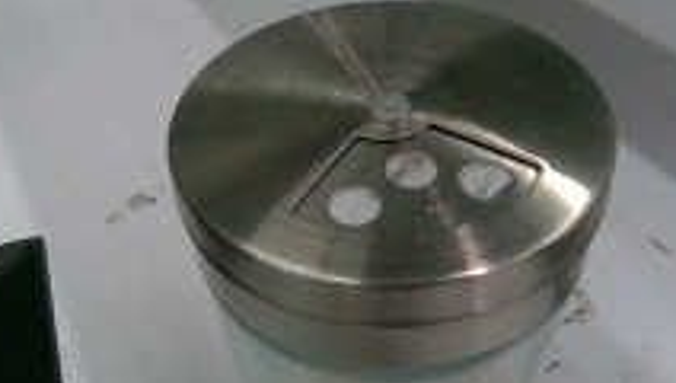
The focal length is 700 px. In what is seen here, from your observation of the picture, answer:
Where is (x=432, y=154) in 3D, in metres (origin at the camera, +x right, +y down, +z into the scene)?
(0.010, -0.004, 0.072)

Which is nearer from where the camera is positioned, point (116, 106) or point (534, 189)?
point (534, 189)

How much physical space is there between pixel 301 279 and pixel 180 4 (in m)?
0.27

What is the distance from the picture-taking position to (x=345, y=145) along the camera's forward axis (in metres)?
0.07

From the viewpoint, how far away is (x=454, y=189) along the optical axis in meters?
0.07

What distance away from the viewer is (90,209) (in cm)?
21.5

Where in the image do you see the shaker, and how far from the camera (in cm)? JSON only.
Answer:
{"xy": [390, 304], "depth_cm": 6.2}

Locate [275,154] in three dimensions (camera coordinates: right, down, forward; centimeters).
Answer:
(-0.7, -0.4, 7.3)

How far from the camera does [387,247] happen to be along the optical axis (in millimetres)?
64

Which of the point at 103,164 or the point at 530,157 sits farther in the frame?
the point at 103,164

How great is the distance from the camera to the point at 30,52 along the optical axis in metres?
0.28

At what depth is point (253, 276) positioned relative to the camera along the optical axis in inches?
2.59

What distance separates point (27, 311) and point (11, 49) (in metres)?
0.23

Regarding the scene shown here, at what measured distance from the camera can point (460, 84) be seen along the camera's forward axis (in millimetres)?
80

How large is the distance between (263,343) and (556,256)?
3.2 cm

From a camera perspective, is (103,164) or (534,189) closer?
(534,189)

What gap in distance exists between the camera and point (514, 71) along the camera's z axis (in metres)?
0.08
